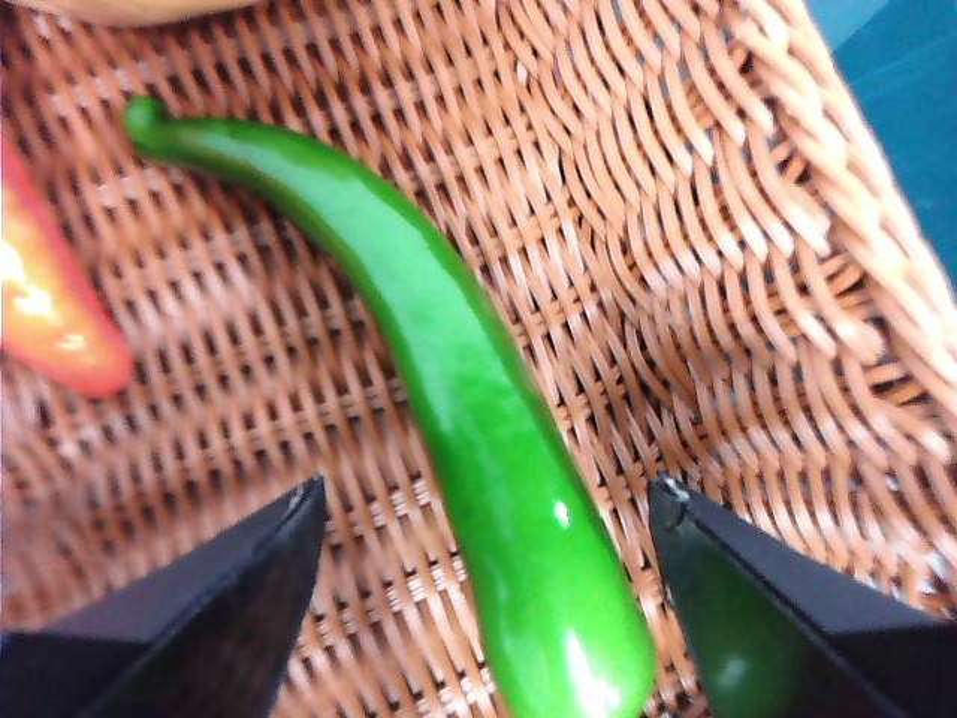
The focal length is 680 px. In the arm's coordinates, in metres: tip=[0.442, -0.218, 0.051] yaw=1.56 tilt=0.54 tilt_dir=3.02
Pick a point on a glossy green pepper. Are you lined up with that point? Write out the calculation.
Glossy green pepper: pixel (462, 404)
Where the gripper would land: (489, 497)
Offset right in the picture ≈ -0.005 m
Offset up in the picture ≈ 0.018 m
Picture right, in the arm's axes = (cos(yaw), sin(yaw)) = (cos(1.56), sin(1.56)) = (0.011, 1.000)
Picture up, in the arm's axes = (-sin(yaw), cos(yaw)) = (-1.000, 0.011)
Move = offset right × picture right + offset up × picture up = -0.005 × (0.011, 1.000) + 0.018 × (-1.000, 0.011) = (-0.018, -0.005) m
New position = tip + move = (0.442, -0.218) + (-0.018, -0.005) = (0.424, -0.223) m
Length of the move = √((-0.018)² + (-0.005)²) = 0.019 m
Lined up (within 0.02 m)? 0.019 < 0.02, so yes
